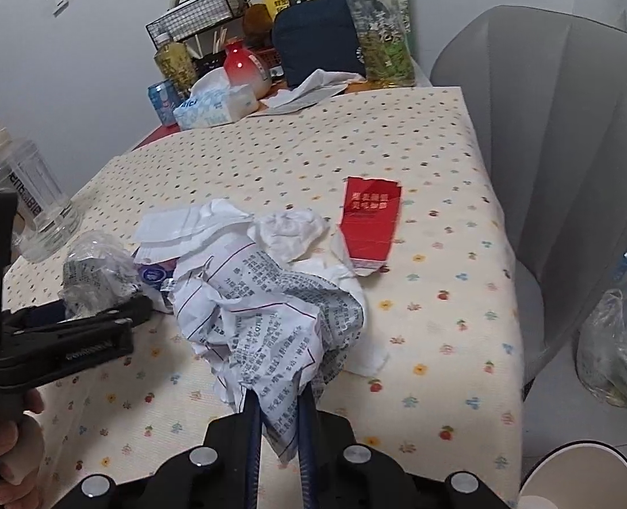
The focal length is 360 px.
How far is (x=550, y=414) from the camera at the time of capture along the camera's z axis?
73.0 centimetres

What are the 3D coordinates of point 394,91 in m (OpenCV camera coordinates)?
(0.132, -0.261, 0.511)

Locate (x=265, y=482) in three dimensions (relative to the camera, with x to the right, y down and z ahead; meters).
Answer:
(-0.021, 0.111, 0.146)

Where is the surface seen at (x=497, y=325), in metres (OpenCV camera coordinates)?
(0.110, 0.038, 0.187)

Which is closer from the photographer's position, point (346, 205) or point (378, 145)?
point (346, 205)

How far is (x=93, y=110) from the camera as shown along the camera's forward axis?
1.113 metres

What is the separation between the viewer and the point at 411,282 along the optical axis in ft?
0.742

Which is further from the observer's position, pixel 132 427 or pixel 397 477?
pixel 132 427

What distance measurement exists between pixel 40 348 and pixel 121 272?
0.342 ft

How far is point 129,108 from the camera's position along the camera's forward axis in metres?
1.101

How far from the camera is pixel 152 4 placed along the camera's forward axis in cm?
83.3

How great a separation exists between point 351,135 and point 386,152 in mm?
74

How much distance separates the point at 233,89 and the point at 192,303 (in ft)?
1.863

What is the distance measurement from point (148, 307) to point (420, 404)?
7.51 inches

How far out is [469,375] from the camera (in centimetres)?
16.8

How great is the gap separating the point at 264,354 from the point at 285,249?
14.0cm

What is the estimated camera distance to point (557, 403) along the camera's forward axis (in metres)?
0.744

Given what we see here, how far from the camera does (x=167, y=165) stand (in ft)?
1.693

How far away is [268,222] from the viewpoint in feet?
0.832

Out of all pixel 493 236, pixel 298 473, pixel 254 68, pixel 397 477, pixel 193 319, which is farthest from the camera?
pixel 254 68

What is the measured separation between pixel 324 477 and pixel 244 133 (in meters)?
0.533

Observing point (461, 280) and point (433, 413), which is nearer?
point (433, 413)

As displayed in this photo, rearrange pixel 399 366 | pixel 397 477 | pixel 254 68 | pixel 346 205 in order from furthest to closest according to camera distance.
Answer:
pixel 254 68 → pixel 346 205 → pixel 399 366 → pixel 397 477
